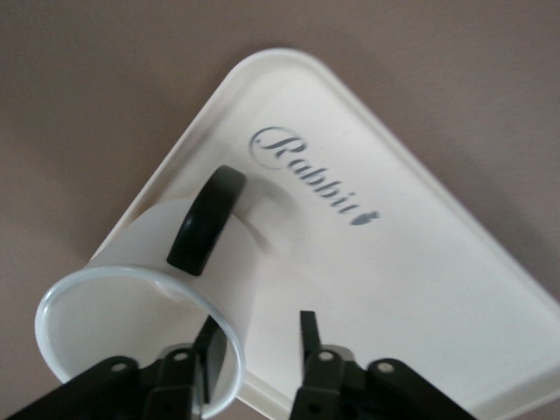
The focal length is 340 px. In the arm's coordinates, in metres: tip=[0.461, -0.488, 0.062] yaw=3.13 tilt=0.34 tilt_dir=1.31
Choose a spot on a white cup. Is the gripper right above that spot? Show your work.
White cup: pixel (131, 305)
Going straight down, the gripper lands at: (275, 267)
Offset right in the image ≈ -0.077 m
Offset up in the image ≈ 0.000 m
Image right, in the arm's axes = (cos(yaw), sin(yaw)) = (cos(3.13), sin(3.13)) = (-1.000, 0.012)
Image up, in the arm's axes = (-sin(yaw), cos(yaw)) = (-0.012, -1.000)
Move = offset right × image right + offset up × image up = -0.077 × (-1.000, 0.012) + 0.000 × (-0.012, -1.000) = (0.077, -0.001) m
Target = tip + move = (0.461, -0.488) + (0.077, -0.001) = (0.538, -0.489) m
Length of the move = √(0.077² + (-0.001)²) = 0.077 m
Lined up (within 0.02 m)? 0.077 ≥ 0.02, so no
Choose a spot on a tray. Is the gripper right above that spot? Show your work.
Tray: pixel (368, 244)
Going straight down, the gripper lands at: (275, 267)
Offset right in the image ≈ 0.059 m
Offset up in the image ≈ 0.020 m
Image right, in the arm's axes = (cos(yaw), sin(yaw)) = (cos(3.13), sin(3.13)) = (-1.000, 0.012)
Image up, in the arm's axes = (-sin(yaw), cos(yaw)) = (-0.012, -1.000)
Move = offset right × image right + offset up × image up = 0.059 × (-1.000, 0.012) + 0.020 × (-0.012, -1.000) = (-0.059, -0.019) m
Target = tip + move = (0.461, -0.488) + (-0.059, -0.019) = (0.402, -0.507) m
Length of the move = √((-0.059)² + (-0.019)²) = 0.062 m
Lined up (within 0.02 m)? 0.062 ≥ 0.02, so no
